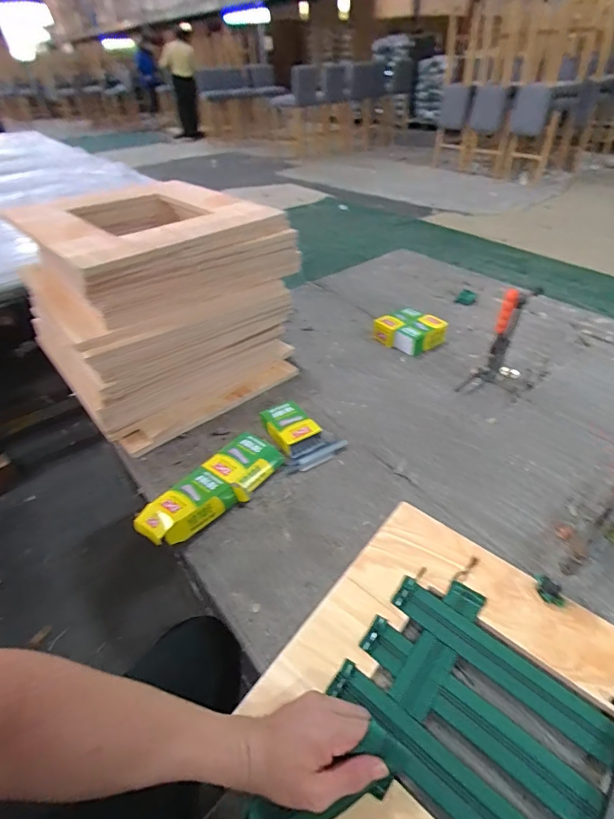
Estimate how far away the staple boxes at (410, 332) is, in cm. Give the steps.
Endpoints: (373, 321), (445, 341)
Physical size ~ 18.8 cm
Size in pixels = sqrt((445 - 373)**2 + (341 - 321)**2) = 75 px
Focal length ~ 430 px
Depth = focal length * physical size / size in pixels = 430 * 18.8 / 75 = 107.8 cm
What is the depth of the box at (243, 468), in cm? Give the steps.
Endpoints: (279, 450), (235, 496)
Physical size ~ 11.4 cm
Size in pixels = sqrt((279 - 235)**2 + (496 - 450)**2) = 64 px
Depth = focal length * physical size / size in pixels = 430 * 11.4 / 64 = 76.6 cm
